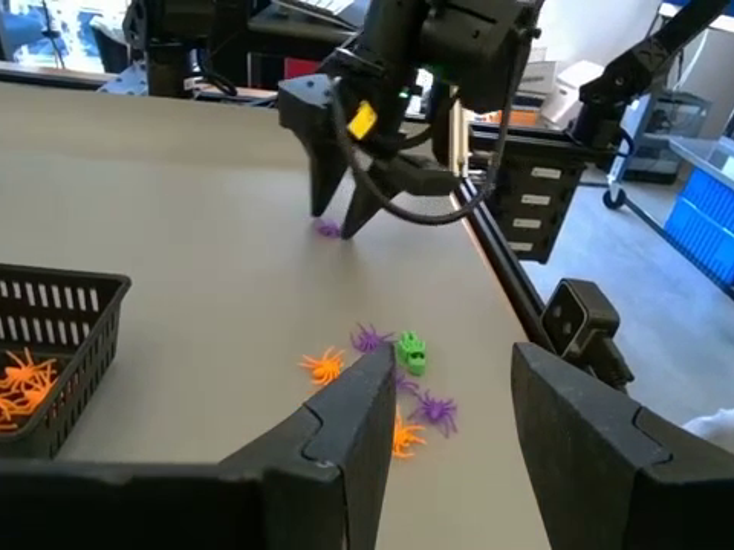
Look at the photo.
The estimated depth of the spot at <268, 86> from the camera is 1066 millimeters.
The distance between the lens and the spot at <702, 211> is 2252 millimeters.
The direct distance between the spot at <412, 317> and the spot at <519, 232> works out to 459 millimeters.
Seen from the camera, the spot at <412, 317> lies at a depth of 373 millimeters.
In terms of distance to the camera, between the spot at <482, 469> and the spot at <519, 232> the larger belongs to the spot at <519, 232>.
